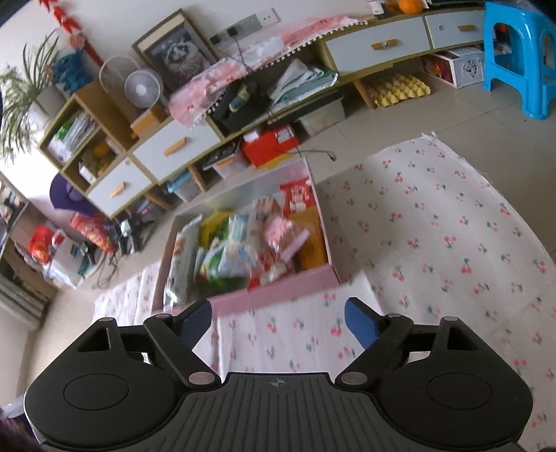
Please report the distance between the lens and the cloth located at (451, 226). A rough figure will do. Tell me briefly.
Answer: Depth: 24 cm.
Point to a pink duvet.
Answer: I can't see the pink duvet here.
